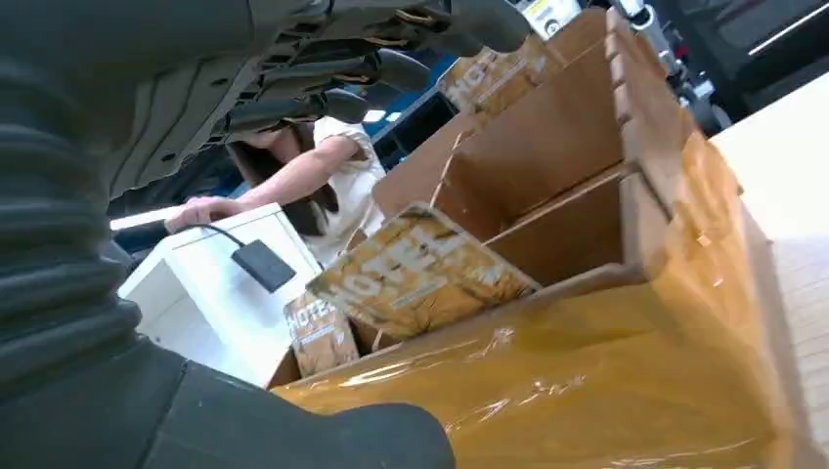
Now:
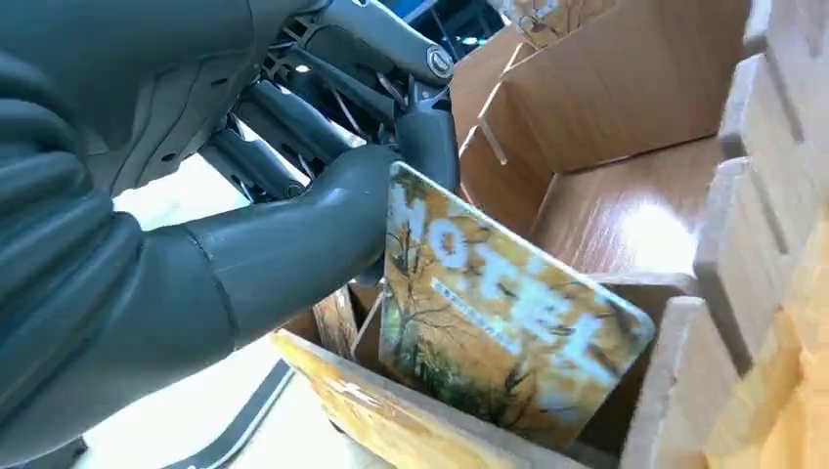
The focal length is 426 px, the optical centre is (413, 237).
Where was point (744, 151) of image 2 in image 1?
moved
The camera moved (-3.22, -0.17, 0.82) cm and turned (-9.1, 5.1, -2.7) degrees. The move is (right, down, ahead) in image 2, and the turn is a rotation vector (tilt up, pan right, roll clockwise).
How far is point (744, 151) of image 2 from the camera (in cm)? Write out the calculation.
In image 1: it moved, so can't triangulate
Depth by eye ≈ 6.7 cm
